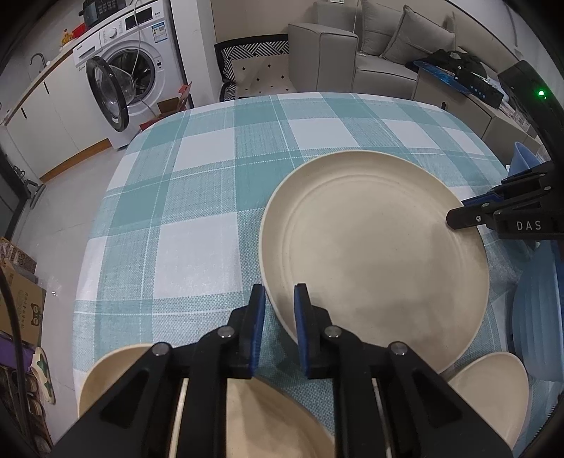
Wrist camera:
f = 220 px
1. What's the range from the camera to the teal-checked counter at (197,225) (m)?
roughly 0.183 m
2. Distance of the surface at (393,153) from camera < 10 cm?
no
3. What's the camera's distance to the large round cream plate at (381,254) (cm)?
roughly 16.0 cm
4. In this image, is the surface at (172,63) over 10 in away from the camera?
yes
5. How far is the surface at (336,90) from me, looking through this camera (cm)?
roughly 84.6 cm
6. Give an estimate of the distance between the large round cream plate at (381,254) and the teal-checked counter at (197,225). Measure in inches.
roughly 6.2 in
